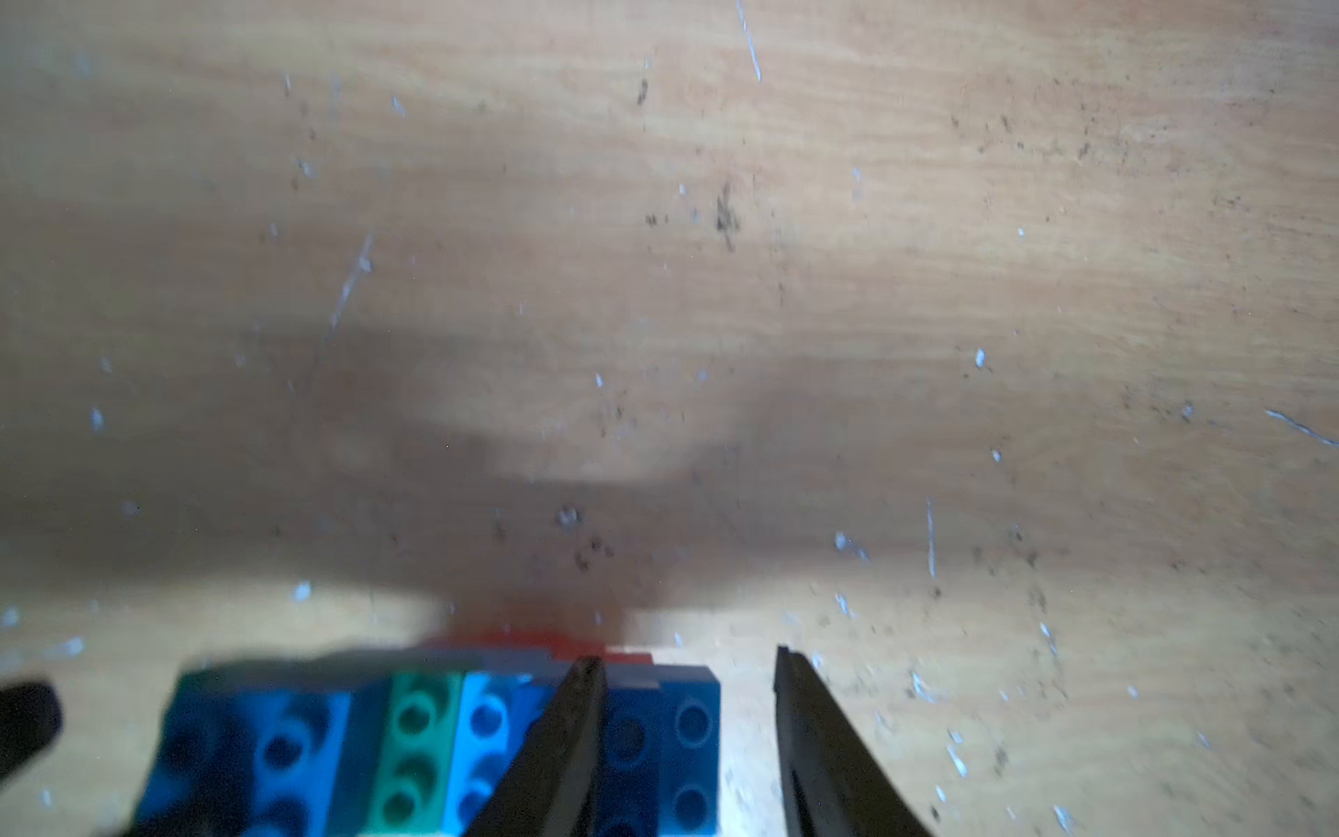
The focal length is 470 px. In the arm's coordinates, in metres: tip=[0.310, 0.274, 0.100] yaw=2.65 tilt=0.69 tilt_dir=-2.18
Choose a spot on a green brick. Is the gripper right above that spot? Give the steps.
Green brick: pixel (406, 806)
Going straight down, the gripper lands at: (653, 608)
Error right in the image ≈ -0.056 m
Error up in the image ≈ -0.027 m
Image right, in the arm's axes = (cos(yaw), sin(yaw)) = (cos(2.65), sin(2.65)) = (-0.882, 0.472)
Image up, in the arm's axes = (-sin(yaw), cos(yaw)) = (-0.472, -0.882)
Move = error right × image right + error up × image up = -0.056 × (-0.882, 0.472) + (-0.027) × (-0.472, -0.882) = (0.062, -0.003) m
Goal = tip + move = (0.310, 0.274) + (0.062, -0.003) = (0.372, 0.271) m
Length of the move = √(0.062² + (-0.003)²) = 0.062 m
Lined up (within 0.02 m)? 0.062 ≥ 0.02, so no
